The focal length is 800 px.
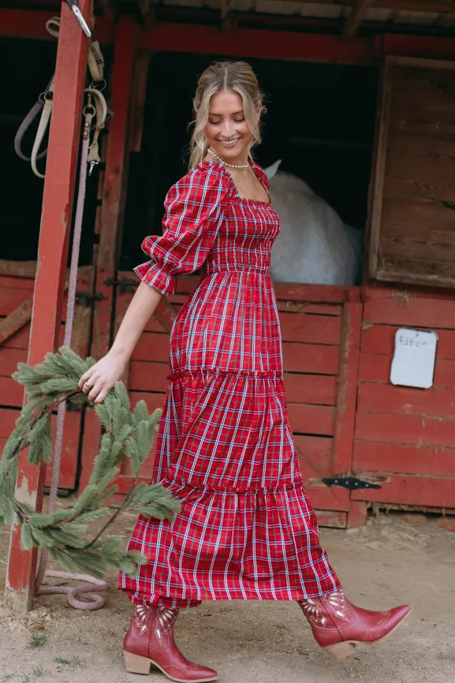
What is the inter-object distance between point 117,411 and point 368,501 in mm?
2448

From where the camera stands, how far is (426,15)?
4.20 metres

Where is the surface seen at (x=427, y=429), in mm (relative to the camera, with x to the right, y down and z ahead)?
(1097, 483, 4425)

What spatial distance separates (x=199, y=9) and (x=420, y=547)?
3.13m

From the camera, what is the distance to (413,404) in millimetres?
4425

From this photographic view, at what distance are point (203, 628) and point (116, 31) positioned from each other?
3052 millimetres

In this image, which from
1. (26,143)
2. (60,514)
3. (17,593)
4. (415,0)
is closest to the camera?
(60,514)

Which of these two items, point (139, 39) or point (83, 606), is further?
point (139, 39)

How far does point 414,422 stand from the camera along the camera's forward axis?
4.42 metres

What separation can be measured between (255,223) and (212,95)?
0.43 metres

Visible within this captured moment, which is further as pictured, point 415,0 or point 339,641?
point 415,0

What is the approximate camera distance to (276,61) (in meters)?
4.98

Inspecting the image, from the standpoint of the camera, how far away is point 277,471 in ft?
8.46

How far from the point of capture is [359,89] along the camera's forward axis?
531 centimetres

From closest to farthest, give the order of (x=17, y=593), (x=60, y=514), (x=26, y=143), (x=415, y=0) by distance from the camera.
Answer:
(x=60, y=514), (x=17, y=593), (x=415, y=0), (x=26, y=143)

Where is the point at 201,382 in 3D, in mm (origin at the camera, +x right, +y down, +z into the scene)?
(-82, 127, 2506)

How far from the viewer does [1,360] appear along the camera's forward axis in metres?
4.43

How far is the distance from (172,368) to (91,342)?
1.90 metres

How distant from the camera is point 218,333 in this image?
2.51m

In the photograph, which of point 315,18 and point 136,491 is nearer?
point 136,491

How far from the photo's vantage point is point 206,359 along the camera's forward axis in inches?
98.3

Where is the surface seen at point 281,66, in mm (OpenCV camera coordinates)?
(341, -1723, 4982)

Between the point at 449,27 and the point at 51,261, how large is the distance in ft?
8.98
